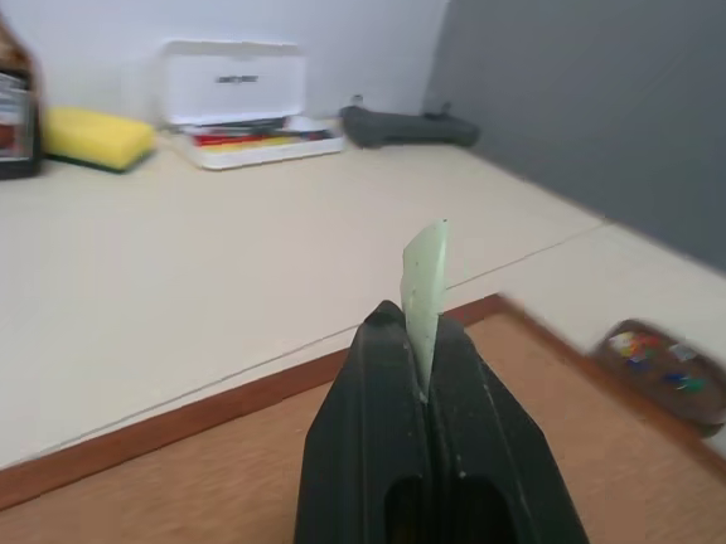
Does this frame include the slip? Yes or no?
Answer: yes
depth of the surface at (371, 353)
Answer in cm.
Answer: 7.4 cm, roughly.
Is the separation between the surface at (460, 310) and the camera under 60 cm? Yes or no?
Answer: yes
Give a pixel on a dark brown tray, and its distance along the optical axis in cm. Don't guess: give "skip" if it isn't shown.
Answer: (664, 368), 35.4 cm
